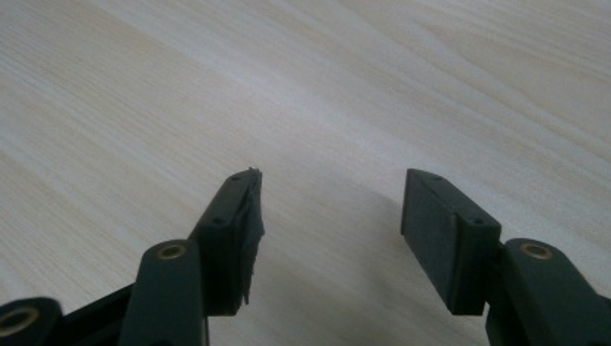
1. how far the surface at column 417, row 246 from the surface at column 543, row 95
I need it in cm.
9.2 cm
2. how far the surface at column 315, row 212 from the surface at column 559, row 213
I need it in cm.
9.2 cm
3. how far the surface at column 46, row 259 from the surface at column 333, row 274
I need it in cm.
12.0 cm
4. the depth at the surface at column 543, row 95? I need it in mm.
131 mm
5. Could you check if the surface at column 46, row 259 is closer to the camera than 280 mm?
yes
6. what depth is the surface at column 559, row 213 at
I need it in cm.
12.1 cm
